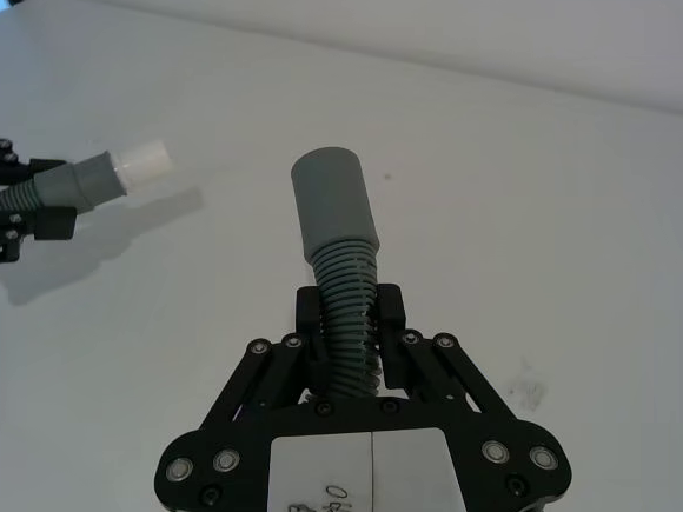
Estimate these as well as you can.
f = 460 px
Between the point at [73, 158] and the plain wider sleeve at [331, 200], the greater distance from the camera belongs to the point at [73, 158].
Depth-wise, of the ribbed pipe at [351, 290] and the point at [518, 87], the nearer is the ribbed pipe at [351, 290].
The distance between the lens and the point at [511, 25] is 13.9 inches.
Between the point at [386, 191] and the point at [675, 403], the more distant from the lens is the point at [386, 191].
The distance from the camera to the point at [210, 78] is 15.0 inches.
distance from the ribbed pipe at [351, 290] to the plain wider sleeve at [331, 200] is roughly 1.4 inches
